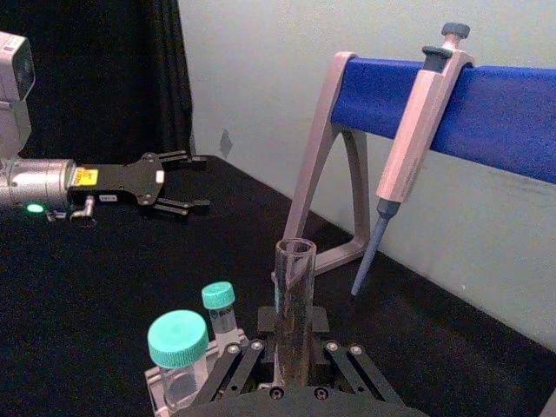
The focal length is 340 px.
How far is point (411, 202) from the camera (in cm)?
45.2
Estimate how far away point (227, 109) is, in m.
0.811
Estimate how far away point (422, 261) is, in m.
0.458
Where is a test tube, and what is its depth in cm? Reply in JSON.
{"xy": [294, 286], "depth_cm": 13.5}
